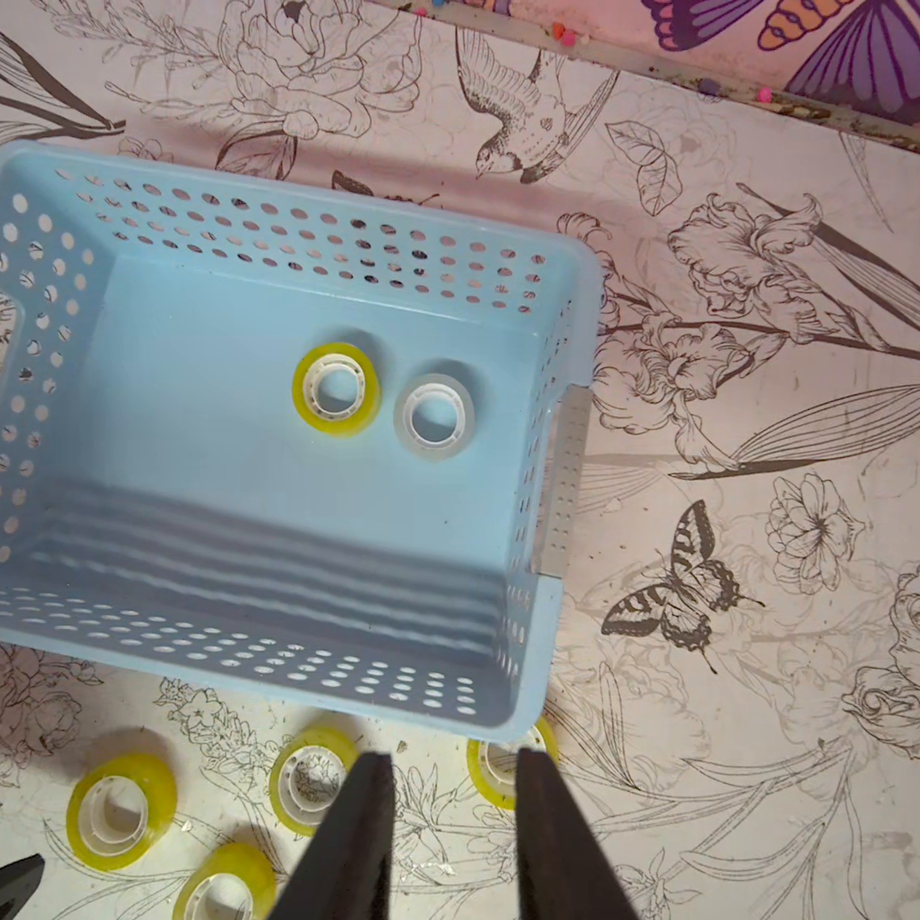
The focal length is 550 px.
Is 100 millimeters of forward travel enough to carry the fingertips beyond the point where they line up with the colourless roll located at [435, 415]? Write 1 for yes and 0 for no.
Answer: 0
Looking at the image, is the yellow roll located at [335, 389] to the left or to the right of the gripper's fingertips?
Answer: left
Based on the image, should the gripper go right or left to line up with the colourless roll located at [435, 415]?
Answer: left
